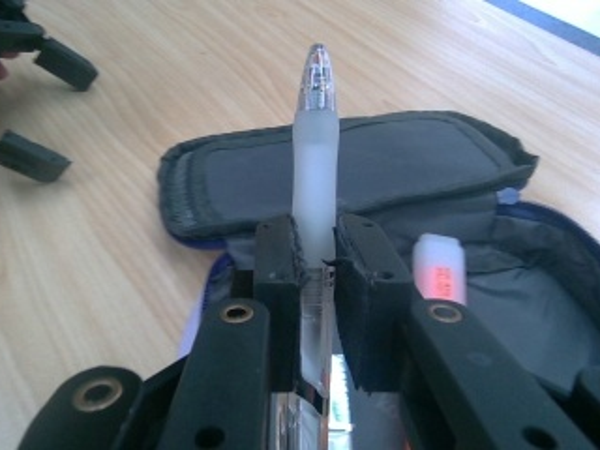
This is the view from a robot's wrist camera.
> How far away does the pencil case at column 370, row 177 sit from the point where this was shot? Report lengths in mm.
237mm
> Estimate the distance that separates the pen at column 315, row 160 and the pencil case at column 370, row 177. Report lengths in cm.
13.7cm
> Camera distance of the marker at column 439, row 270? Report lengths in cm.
20.9cm
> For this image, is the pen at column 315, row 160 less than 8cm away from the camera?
No
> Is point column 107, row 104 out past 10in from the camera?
Yes
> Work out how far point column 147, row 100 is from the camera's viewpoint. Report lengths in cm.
31.3cm
